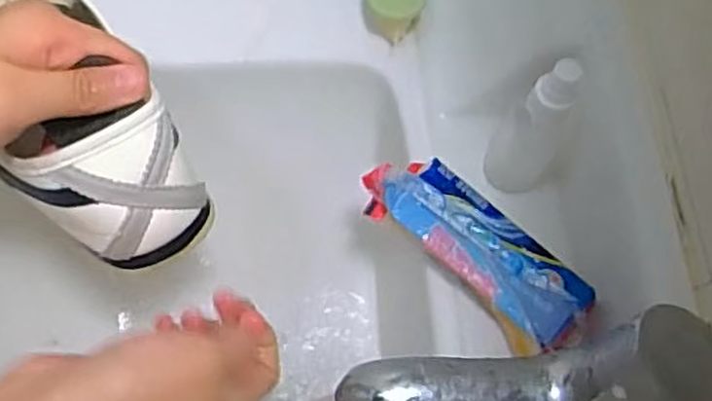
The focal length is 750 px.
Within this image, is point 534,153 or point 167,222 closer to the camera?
point 167,222

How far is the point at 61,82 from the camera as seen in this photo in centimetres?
30.6

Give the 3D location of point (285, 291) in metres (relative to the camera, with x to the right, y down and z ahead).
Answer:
(-0.052, 0.067, 0.554)

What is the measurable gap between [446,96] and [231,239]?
0.605 feet

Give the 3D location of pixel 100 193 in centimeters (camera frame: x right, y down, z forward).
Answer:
(-10.9, -0.3, 32.2)

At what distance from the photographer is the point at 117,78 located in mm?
317

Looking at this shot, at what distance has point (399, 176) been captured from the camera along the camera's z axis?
43.2 cm

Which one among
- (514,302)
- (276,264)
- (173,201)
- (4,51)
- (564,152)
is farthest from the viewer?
(276,264)

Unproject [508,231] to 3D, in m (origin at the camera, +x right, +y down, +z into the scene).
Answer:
(0.086, 0.017, 0.424)

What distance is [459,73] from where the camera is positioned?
0.498 m

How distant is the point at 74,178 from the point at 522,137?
0.276 m

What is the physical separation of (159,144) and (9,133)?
0.196 ft

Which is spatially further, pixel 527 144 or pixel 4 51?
pixel 527 144

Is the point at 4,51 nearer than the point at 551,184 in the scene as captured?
Yes

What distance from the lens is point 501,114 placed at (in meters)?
0.481

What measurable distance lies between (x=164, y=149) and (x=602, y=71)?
26.0 centimetres

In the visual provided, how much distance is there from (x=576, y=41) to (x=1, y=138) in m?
0.325

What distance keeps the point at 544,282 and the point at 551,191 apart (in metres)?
0.075

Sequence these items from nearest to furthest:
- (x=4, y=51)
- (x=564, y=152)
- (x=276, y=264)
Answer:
(x=4, y=51) → (x=564, y=152) → (x=276, y=264)

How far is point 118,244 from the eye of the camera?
13.40 inches

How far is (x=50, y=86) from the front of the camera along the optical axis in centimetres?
30.3

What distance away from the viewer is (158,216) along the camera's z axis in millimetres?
338

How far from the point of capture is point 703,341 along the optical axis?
28.8 centimetres
